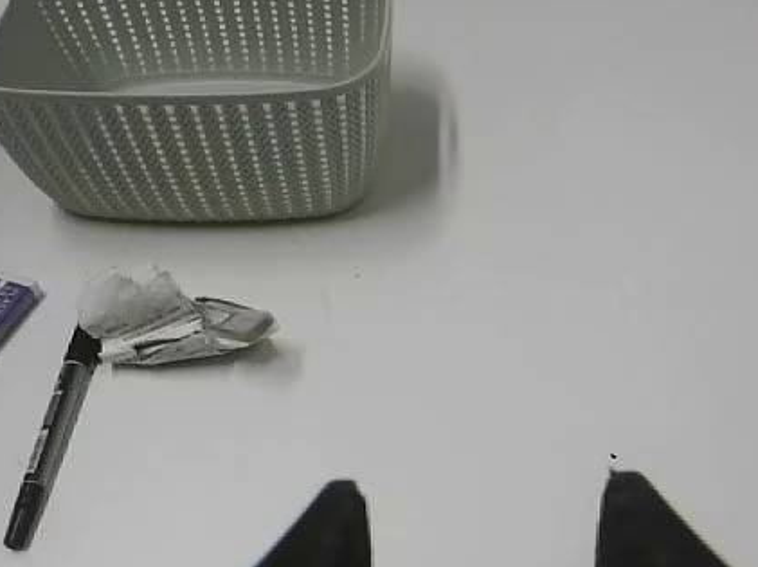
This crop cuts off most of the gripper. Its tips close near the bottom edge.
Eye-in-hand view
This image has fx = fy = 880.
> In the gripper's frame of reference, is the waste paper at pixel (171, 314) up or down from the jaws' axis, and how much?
Down 0.07 metres
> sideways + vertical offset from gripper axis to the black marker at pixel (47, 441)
Left 0.18 metres, down 0.11 metres
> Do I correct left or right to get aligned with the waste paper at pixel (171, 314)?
Left
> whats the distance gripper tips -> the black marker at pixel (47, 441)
About 0.32 metres
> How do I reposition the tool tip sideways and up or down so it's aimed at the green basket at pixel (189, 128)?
Left 0.13 metres, up 0.00 metres
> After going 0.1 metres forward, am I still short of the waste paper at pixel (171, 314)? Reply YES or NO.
YES
